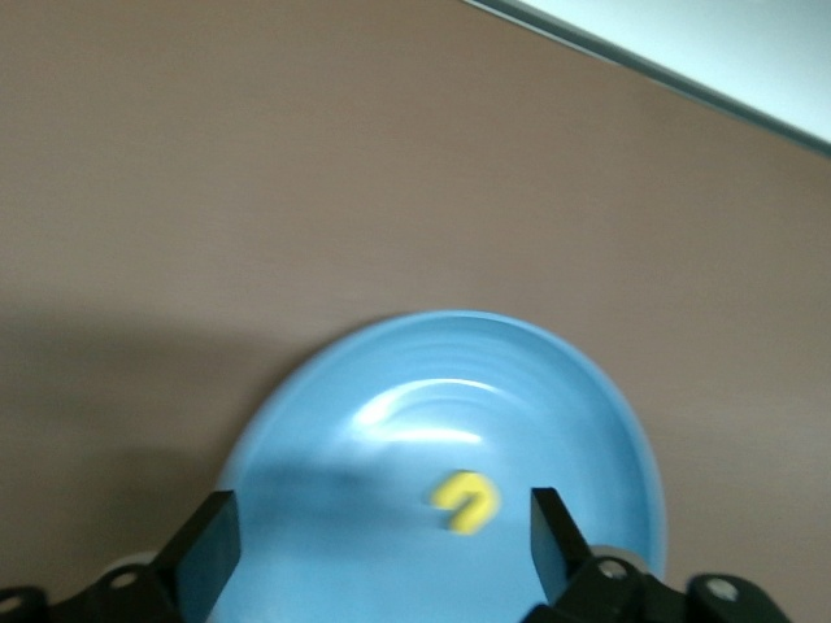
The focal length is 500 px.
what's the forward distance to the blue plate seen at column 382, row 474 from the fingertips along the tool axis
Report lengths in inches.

2.2

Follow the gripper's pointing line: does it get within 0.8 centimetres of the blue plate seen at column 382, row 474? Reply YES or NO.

NO

